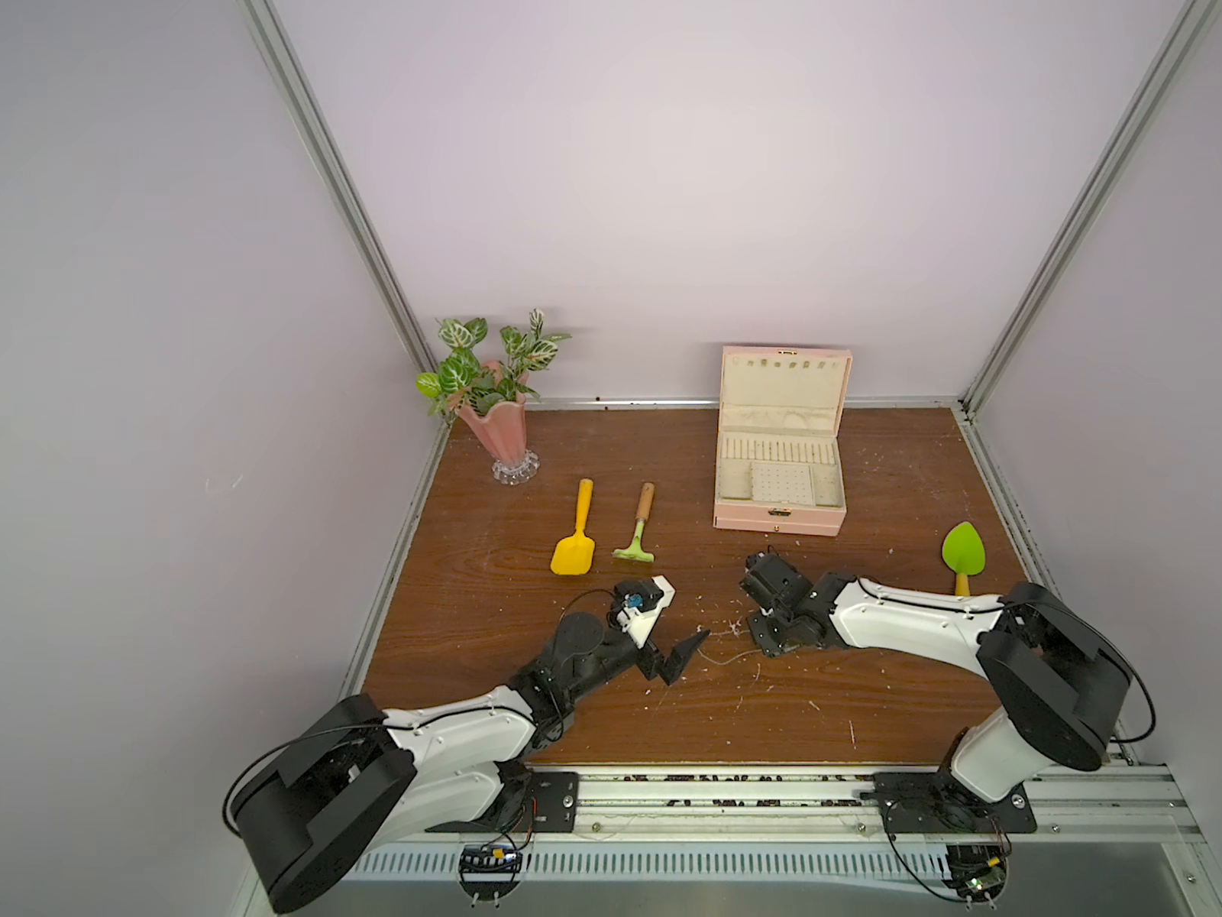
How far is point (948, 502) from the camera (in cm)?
107.6
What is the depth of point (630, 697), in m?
0.85
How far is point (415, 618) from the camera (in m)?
0.94
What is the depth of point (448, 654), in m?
0.90
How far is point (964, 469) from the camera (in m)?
1.14
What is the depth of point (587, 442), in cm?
117.7
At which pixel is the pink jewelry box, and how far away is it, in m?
(781, 462), 1.049 m
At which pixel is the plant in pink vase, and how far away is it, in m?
(493, 396), 0.966 m
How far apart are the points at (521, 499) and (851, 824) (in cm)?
75.7
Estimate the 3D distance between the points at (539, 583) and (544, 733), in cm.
35.5
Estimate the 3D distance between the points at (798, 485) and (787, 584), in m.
0.33
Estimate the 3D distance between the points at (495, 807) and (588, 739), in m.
0.18
